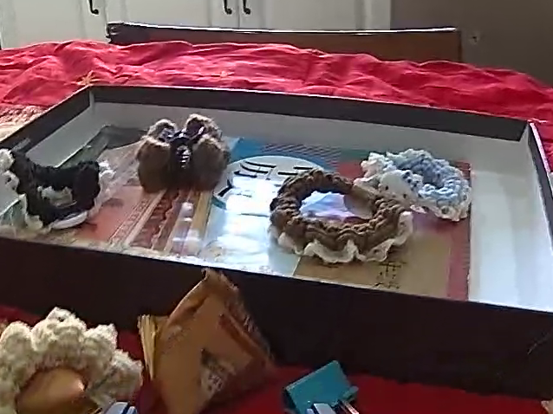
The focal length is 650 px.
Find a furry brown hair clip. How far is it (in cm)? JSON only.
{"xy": [172, 158], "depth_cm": 38.2}
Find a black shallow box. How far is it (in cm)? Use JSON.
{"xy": [509, 338], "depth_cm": 22.3}
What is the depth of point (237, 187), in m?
0.389
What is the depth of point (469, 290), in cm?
28.9
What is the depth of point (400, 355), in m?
0.242
